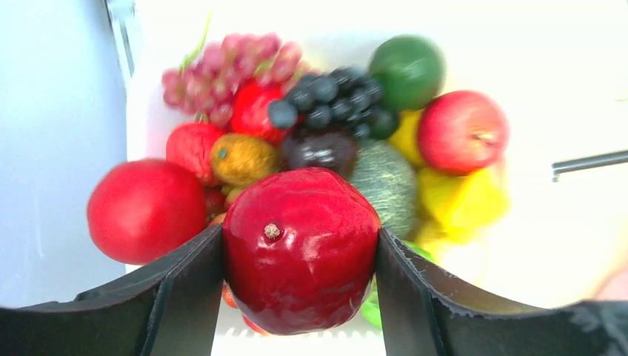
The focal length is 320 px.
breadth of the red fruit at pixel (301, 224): 61 millimeters
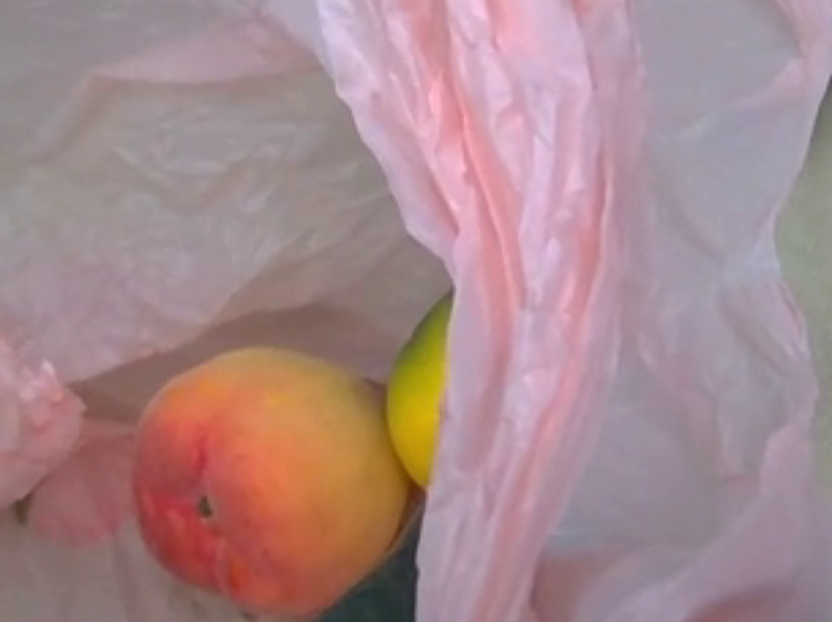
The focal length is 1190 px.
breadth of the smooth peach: 75 millimeters
